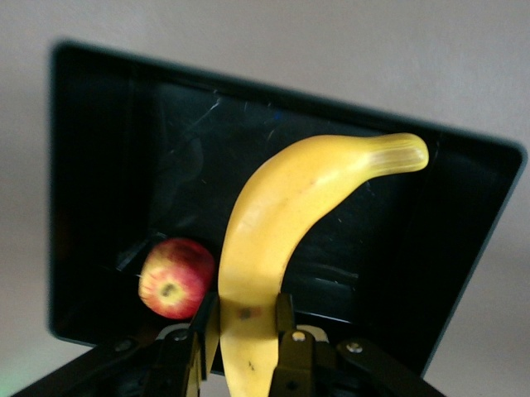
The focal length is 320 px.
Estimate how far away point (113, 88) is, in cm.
28.1
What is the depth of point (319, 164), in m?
0.14
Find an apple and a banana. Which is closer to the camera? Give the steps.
Apple: pixel (179, 266), depth ≈ 29.1 cm
Banana: pixel (302, 182), depth ≈ 14.1 cm
Depths: 14.1 < 29.1
Closer to the camera: banana
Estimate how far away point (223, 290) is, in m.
0.15
